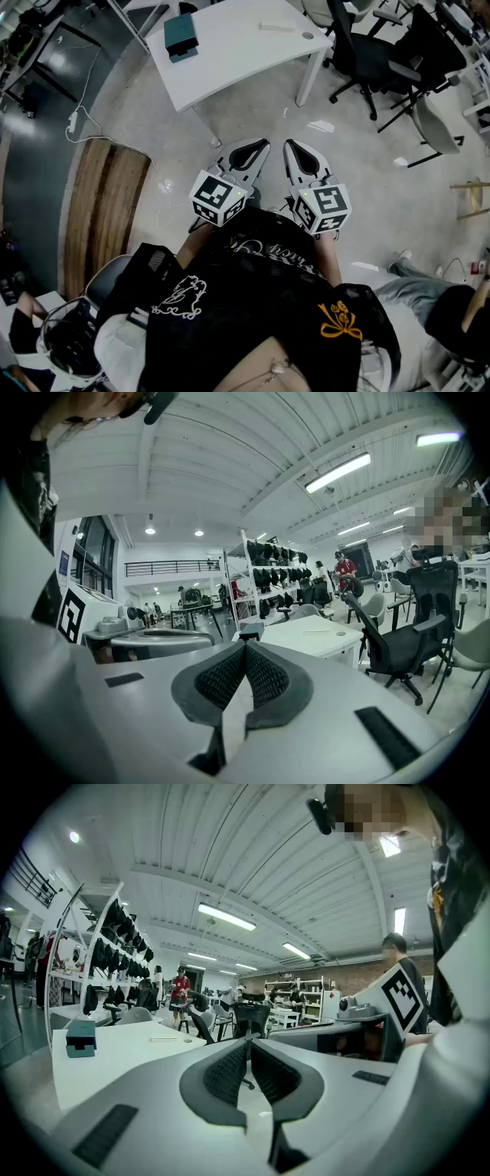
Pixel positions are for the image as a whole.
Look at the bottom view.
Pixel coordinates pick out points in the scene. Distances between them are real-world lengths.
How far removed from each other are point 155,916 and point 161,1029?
3.487 metres

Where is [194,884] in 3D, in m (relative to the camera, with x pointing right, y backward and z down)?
(-0.877, -1.476, -1.600)

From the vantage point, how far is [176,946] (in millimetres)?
4389

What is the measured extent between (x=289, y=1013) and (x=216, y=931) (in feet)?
10.388

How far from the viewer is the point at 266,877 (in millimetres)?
1442

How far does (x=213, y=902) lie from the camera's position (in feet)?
6.946

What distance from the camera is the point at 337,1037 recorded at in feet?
0.322

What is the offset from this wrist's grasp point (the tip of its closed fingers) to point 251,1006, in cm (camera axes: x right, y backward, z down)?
(4.8, -145.1, 28.7)

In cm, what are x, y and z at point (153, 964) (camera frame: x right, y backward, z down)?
(-400.2, -407.6, -73.6)

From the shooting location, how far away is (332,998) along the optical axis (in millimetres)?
3168

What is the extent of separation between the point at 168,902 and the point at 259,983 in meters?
4.376

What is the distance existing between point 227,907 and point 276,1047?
9.085ft

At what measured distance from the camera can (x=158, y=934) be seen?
352.5 cm

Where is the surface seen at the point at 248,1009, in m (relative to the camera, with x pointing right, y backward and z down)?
(0.026, -1.632, 0.400)

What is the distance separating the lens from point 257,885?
1.635 meters

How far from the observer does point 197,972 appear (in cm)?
470.8

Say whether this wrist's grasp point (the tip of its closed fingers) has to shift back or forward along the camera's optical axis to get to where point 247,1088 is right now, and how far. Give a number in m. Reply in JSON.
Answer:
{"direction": "forward", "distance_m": 1.094}

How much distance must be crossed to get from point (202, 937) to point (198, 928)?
1.155 feet

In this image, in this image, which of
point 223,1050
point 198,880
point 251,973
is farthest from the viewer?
point 251,973

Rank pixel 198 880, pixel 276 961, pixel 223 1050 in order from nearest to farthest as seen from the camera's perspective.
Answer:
pixel 223 1050 < pixel 198 880 < pixel 276 961

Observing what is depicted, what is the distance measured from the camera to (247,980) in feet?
17.603

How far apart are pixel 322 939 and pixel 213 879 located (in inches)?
123.35

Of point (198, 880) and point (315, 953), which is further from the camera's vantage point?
point (315, 953)

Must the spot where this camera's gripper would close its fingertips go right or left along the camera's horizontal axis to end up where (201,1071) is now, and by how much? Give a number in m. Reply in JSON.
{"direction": "left", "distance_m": 0.036}

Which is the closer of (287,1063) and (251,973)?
(287,1063)

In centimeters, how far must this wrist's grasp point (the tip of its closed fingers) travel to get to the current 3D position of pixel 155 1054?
66.1

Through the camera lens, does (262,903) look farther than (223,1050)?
Yes
